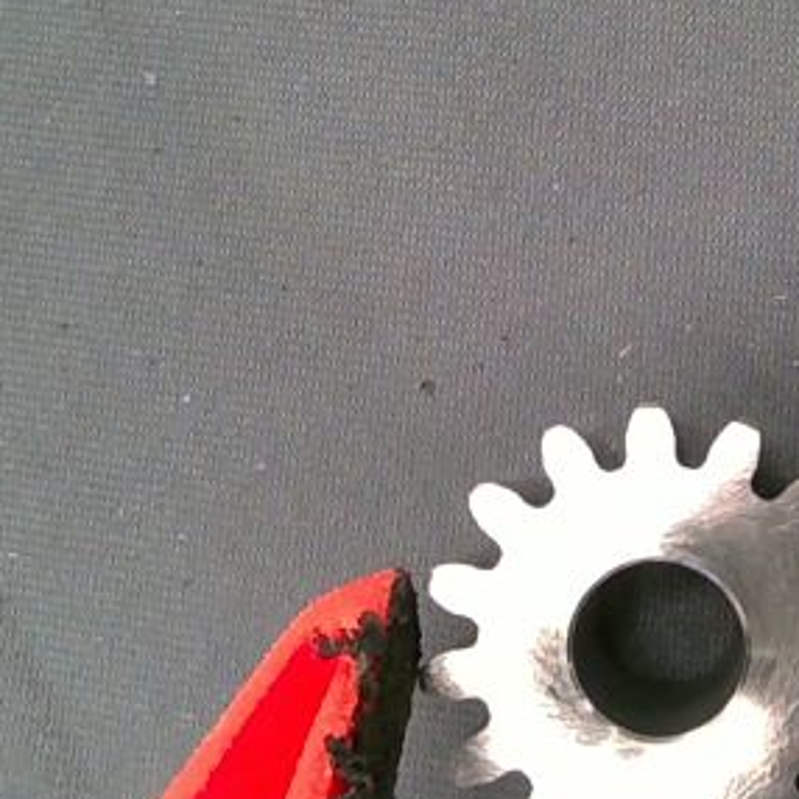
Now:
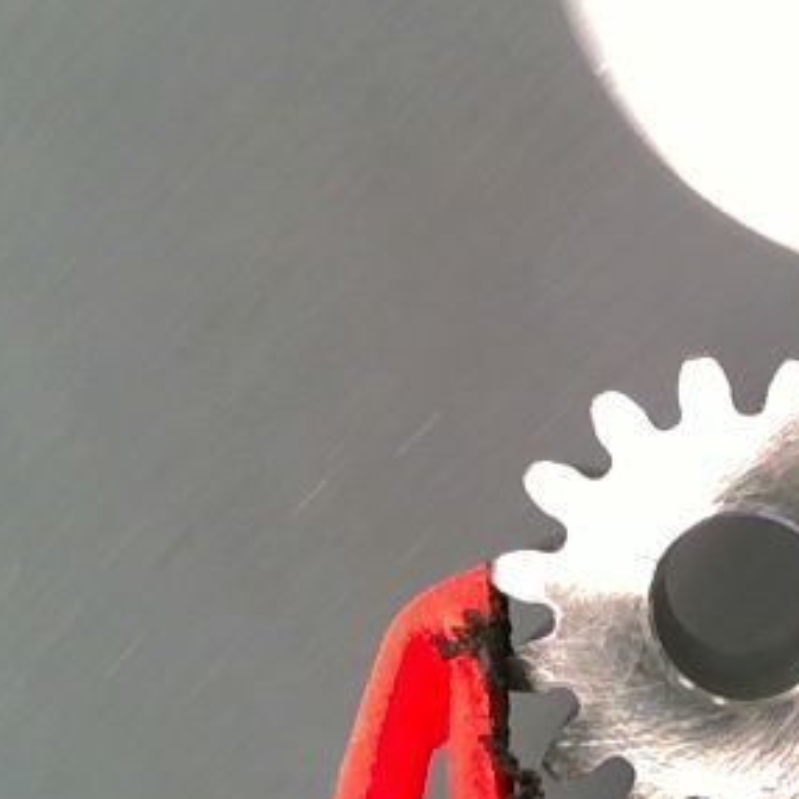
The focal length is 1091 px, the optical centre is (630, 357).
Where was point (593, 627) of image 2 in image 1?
moved
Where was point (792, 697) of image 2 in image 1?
moved
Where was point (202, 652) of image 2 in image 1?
[450, 517]
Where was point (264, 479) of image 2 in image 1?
[565, 308]
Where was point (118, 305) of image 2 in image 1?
[402, 46]
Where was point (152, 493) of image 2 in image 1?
[412, 298]
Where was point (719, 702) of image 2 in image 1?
moved
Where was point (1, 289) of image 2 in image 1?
out of view
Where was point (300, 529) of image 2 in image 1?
[605, 382]
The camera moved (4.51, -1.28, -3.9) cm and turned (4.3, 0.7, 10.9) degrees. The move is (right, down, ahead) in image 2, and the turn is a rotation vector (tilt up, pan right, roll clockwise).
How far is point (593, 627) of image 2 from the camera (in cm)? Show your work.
Same point in image 1: it moved, so can't triangulate
Estimated depth ≈ 8.4 cm
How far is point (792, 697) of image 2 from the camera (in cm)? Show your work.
Same point in image 1: it moved, so can't triangulate
Estimated depth ≈ 8.3 cm
